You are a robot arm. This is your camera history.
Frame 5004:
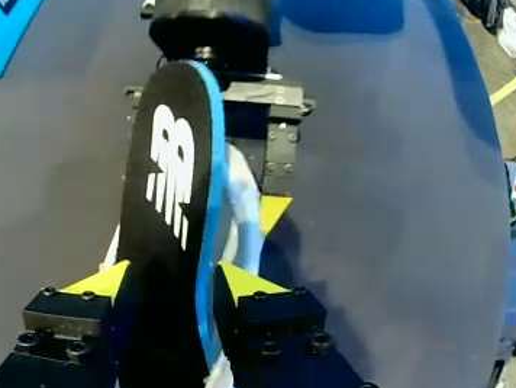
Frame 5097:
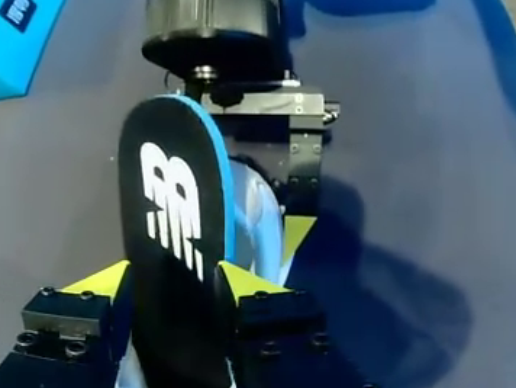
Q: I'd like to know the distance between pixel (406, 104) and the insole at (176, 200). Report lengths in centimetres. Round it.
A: 22 cm
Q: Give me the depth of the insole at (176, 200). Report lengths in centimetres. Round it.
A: 12 cm
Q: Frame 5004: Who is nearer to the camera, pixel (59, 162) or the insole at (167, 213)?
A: The insole at (167, 213)
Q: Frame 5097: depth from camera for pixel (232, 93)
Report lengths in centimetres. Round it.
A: 17 cm
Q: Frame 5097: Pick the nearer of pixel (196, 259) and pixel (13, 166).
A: Pixel (196, 259)
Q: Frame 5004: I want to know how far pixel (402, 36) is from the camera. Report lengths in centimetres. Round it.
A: 32 cm
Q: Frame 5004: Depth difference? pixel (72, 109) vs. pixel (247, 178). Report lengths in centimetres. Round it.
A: 11 cm
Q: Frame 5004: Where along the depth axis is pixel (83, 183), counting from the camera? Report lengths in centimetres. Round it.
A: 25 cm
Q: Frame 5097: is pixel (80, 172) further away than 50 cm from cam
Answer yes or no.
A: No
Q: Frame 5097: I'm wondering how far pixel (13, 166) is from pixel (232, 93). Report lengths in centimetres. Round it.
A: 30 cm
